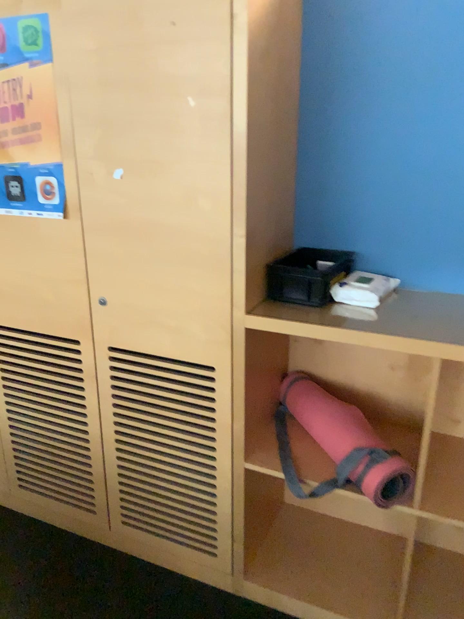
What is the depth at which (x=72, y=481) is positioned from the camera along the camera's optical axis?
2.07 m

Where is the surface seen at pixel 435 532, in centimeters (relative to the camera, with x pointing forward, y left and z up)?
(196, -78, -87)

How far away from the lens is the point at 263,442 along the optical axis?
1741mm

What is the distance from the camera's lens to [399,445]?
179 centimetres

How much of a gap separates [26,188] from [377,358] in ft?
4.38

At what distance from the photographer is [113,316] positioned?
1.72m

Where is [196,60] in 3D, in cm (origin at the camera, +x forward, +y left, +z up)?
(134, 9, 63)

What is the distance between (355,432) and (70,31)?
1.46 metres

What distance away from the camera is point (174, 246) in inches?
60.4

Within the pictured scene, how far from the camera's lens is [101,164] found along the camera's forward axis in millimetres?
1559

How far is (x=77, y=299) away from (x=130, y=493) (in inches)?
30.1

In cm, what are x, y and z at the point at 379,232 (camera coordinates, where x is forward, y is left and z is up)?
(171, -49, 23)

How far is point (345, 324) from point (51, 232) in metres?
1.01

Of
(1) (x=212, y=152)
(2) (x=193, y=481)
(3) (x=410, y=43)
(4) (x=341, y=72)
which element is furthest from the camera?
(2) (x=193, y=481)

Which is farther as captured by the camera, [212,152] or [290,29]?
[290,29]

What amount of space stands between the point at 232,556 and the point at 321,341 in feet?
2.70

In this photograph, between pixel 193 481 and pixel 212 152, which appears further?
pixel 193 481

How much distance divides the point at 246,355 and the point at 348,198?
0.64 m

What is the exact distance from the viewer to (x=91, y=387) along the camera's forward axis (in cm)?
186

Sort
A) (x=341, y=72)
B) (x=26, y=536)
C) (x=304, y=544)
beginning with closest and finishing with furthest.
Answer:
1. (x=341, y=72)
2. (x=304, y=544)
3. (x=26, y=536)

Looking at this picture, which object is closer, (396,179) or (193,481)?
(396,179)

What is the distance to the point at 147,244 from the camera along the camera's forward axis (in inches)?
61.9

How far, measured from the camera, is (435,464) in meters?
1.67
